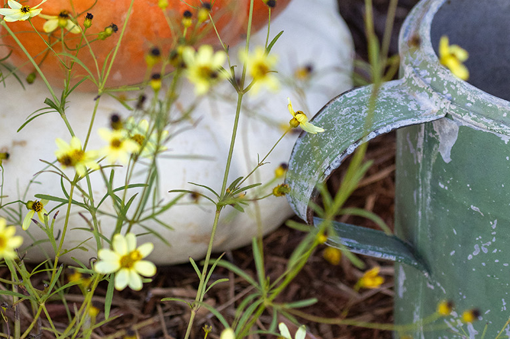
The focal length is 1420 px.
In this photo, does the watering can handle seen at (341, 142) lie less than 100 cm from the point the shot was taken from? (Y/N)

Y

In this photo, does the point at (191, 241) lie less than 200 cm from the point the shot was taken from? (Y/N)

Y

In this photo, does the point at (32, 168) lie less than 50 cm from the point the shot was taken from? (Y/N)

N

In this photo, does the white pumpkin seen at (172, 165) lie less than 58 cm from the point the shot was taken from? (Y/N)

N

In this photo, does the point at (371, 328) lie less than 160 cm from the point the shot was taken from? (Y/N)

Y

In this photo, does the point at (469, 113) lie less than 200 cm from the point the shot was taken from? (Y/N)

Y

